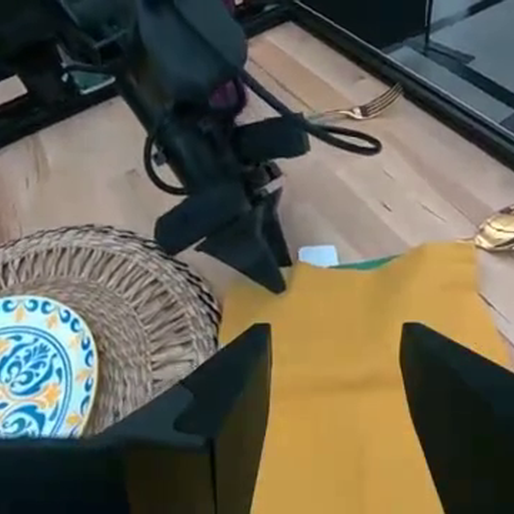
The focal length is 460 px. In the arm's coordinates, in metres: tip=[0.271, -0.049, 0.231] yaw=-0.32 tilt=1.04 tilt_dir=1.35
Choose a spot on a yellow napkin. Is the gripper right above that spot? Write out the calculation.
Yellow napkin: pixel (343, 464)
Where the gripper would land: below the picture
Offset right in the picture ≈ -0.015 m
Offset up in the picture ≈ 0.034 m
Picture right, in the arm's axes = (cos(yaw), sin(yaw)) = (cos(-0.32), sin(-0.32)) = (0.949, -0.315)
Picture up, in the arm's axes = (-sin(yaw), cos(yaw)) = (0.315, 0.949)
Move = offset right × picture right + offset up × picture up = -0.015 × (0.949, -0.315) + 0.034 × (0.315, 0.949) = (-0.004, 0.037) m
New position = tip + move = (0.271, -0.049) + (-0.004, 0.037) = (0.267, -0.012) m
Distance to move = √((-0.004)² + 0.037²) = 0.037 m
Lined up (within 0.02 m)? 0.037 ≥ 0.02, so no
